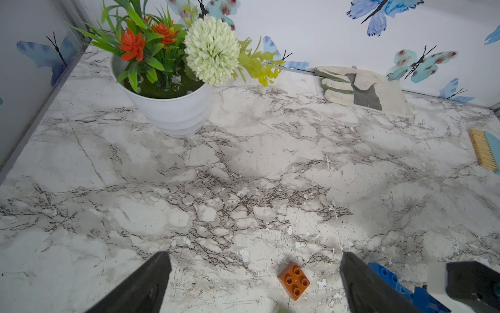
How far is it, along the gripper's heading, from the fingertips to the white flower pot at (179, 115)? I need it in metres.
0.182 m.
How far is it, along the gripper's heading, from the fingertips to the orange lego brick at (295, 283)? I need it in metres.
0.082 m.
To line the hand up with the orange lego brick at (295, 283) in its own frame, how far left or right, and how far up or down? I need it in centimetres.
Right by 6.0 cm, then down by 16.4 cm.
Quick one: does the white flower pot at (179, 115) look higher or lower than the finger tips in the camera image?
Higher.
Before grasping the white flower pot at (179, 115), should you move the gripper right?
No.
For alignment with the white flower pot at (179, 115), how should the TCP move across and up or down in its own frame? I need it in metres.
Left by 0.101 m, then up by 0.029 m.
